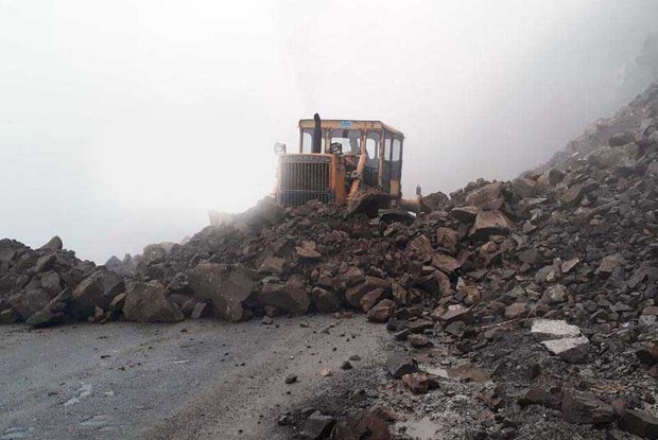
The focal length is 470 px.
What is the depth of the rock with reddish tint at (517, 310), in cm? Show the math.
Edges: (504, 312), (530, 308)
True size ≈ 33.1 cm
Size in pixels = √((530 - 504)² + (312 - 308)²) = 26 px
Distance from the camera = focal length × true size / size in pixels = 470 × 33.1 / 26 = 598.3 cm
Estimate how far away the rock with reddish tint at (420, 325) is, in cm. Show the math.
Edges: (409, 330), (432, 321)
True size ≈ 32.4 cm
Size in pixels = √((432 - 409)² + (330 - 321)²) = 25 px
Distance from the camera = focal length × true size / size in pixels = 470 × 32.4 / 25 = 609.1 cm
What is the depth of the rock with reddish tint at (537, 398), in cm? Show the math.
Edges: (518, 396), (561, 402)
True size ≈ 34.9 cm
Size in pixels = √((561 - 518)² + (402 - 396)²) = 43 px
Distance from the camera = focal length × true size / size in pixels = 470 × 34.9 / 43 = 381.5 cm
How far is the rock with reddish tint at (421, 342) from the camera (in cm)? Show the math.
Edges: (407, 340), (432, 342)
True size ≈ 30.5 cm
Size in pixels = √((432 - 407)² + (342 - 340)²) = 25 px
Distance from the camera = focal length × true size / size in pixels = 470 × 30.5 / 25 = 573.4 cm
